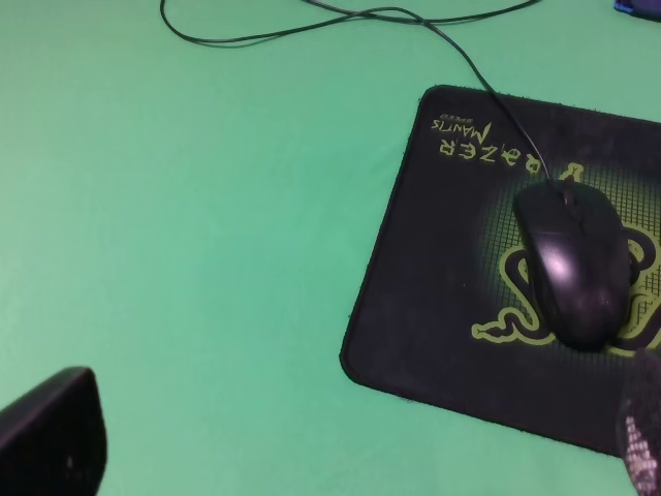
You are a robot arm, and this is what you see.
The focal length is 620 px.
(1) real length of the black mouse at column 570, row 224?
A: 59 millimetres
B: 109 millimetres
C: 32 millimetres
Solution: B
